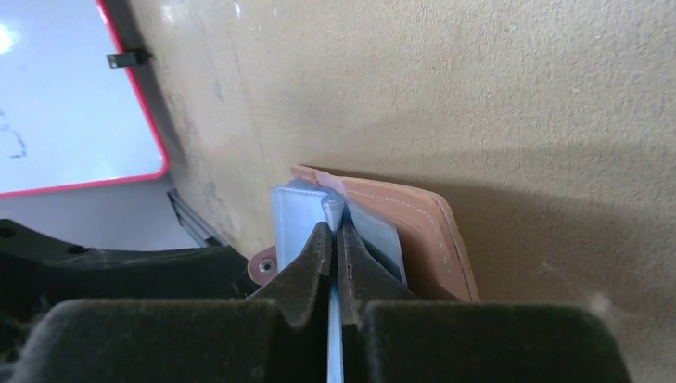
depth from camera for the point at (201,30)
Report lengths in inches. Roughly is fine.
10
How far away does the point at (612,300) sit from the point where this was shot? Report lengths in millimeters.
103
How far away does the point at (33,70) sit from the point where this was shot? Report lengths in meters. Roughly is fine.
0.41
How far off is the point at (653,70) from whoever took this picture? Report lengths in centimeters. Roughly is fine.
8
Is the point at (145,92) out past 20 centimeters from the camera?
yes
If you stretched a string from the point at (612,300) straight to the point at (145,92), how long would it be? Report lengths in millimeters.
457
